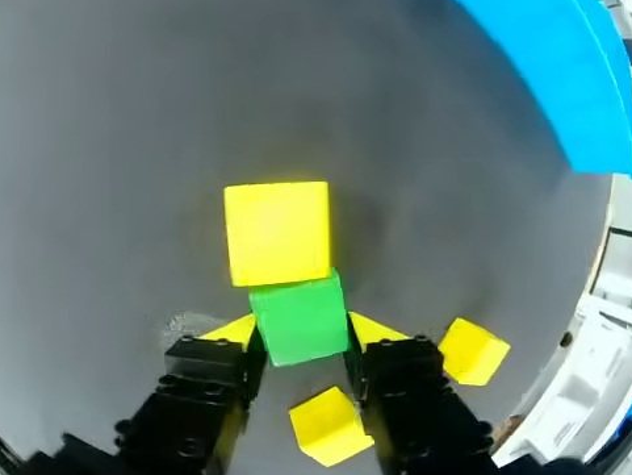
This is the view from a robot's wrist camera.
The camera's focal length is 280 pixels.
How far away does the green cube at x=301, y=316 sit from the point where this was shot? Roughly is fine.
9cm
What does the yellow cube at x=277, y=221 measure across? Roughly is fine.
3cm
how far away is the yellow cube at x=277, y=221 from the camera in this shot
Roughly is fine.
8cm
